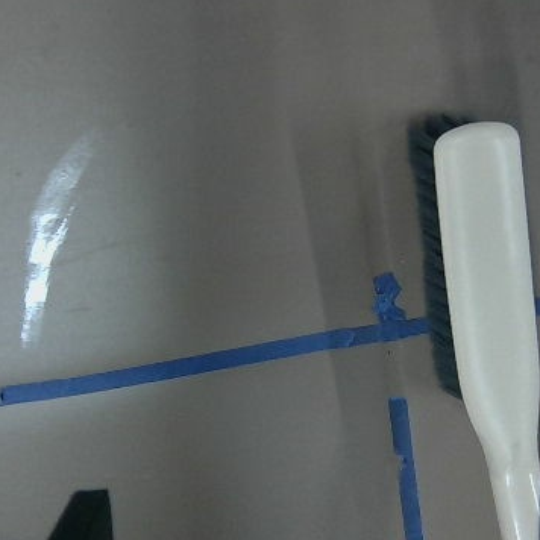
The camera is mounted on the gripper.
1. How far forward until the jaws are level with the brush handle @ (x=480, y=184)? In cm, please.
approx. 15.2 cm
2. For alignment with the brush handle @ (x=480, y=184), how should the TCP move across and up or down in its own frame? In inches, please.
3.1 in to the right, then 2.8 in up
